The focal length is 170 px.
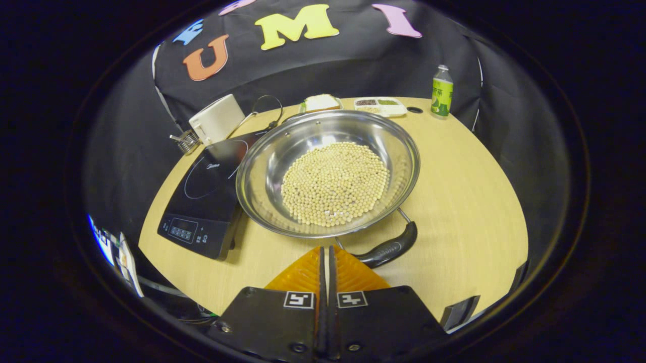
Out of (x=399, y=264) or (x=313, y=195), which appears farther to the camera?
(x=313, y=195)

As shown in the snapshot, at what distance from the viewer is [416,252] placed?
0.178m

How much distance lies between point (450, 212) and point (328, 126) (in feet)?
0.954

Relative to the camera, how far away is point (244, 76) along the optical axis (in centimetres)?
54.1

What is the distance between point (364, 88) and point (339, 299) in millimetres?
816

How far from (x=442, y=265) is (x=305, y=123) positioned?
1.221 ft

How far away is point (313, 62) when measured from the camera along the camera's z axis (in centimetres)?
51.9

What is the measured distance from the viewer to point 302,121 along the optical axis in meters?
0.308

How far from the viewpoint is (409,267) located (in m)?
0.167

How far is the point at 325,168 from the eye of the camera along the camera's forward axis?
11.14 inches

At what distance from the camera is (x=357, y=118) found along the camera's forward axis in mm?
286

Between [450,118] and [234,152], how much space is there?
2.158ft

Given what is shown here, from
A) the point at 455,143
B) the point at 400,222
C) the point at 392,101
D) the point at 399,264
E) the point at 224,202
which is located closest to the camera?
the point at 399,264

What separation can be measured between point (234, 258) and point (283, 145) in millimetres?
262

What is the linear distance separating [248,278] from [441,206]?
1.098ft

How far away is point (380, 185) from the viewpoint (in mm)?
239

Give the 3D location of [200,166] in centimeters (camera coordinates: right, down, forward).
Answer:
(-33.3, -5.7, 34.0)

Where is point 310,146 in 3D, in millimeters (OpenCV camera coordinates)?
(-28, -88, 319)

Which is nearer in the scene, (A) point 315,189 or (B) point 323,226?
(B) point 323,226

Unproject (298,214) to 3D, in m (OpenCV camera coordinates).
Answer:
(-0.040, 0.049, 0.238)

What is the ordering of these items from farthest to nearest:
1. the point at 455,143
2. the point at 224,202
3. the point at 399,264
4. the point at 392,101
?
the point at 392,101, the point at 455,143, the point at 224,202, the point at 399,264

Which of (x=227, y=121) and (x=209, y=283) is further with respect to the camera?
(x=227, y=121)

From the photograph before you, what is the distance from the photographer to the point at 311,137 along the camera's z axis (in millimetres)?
319
